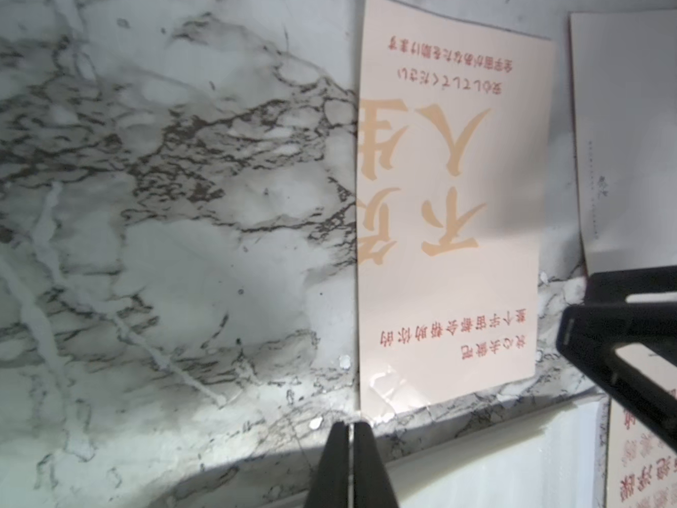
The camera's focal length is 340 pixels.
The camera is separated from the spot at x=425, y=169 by 13 centimetres.
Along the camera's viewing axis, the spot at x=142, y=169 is 10 centimetres out.
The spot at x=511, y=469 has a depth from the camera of 15 centimetres.
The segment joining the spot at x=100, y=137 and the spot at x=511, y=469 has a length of 19 centimetres.
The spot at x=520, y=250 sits 15 centimetres from the camera.
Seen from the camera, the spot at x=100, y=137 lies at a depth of 10 centimetres.
